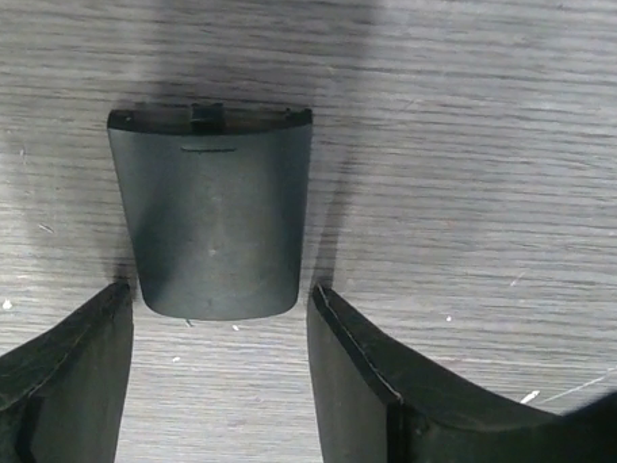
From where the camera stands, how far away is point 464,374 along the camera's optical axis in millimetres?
181

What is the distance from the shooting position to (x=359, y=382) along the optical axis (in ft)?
0.292

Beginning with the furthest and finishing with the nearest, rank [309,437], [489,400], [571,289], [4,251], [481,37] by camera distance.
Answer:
[309,437] → [571,289] → [4,251] → [481,37] → [489,400]

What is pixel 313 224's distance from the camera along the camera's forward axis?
0.133m

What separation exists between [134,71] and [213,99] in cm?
1.5

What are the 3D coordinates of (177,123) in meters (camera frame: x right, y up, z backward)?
(-0.025, 0.020, -0.109)

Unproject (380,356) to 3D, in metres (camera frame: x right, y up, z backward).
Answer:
(0.011, -0.020, -0.097)

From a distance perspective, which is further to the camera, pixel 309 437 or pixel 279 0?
pixel 309 437

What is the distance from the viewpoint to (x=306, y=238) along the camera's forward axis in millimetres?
136

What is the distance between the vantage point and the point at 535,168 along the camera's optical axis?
0.126m

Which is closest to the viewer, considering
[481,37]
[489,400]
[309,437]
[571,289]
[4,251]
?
[489,400]

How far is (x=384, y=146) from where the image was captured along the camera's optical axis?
119 millimetres

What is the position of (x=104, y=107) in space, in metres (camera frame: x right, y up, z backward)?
(-0.039, 0.023, -0.106)

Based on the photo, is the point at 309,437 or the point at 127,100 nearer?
the point at 127,100

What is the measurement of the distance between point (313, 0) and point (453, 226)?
0.063 m

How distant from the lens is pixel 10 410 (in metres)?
0.064

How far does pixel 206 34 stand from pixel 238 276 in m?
0.051

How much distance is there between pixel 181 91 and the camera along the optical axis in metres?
0.106

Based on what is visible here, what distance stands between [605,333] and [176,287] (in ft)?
0.390

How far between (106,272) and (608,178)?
4.47 inches

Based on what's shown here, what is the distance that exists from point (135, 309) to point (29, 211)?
0.040m

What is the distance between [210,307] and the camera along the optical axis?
131mm
